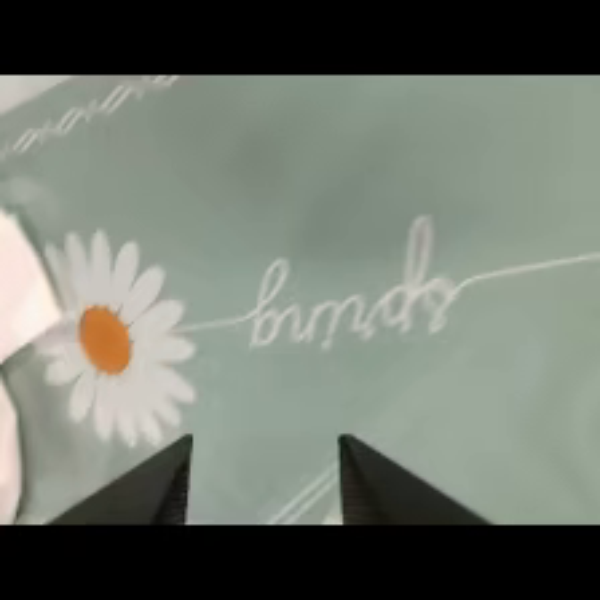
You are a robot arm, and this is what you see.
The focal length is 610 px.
Query: I need to know which is nearer the camera, point (250, 132) or point (566, 266).
Result: point (566, 266)
Query: I need to know which is nearer the camera, point (574, 183) or point (245, 242).
Result: point (574, 183)
Query: I need to know which is nearer the camera, point (512, 170) or point (52, 448).
Result: point (512, 170)
Query: How far is point (105, 403) from me, looking through this camera, in cm? Just the number.
Result: 35.1
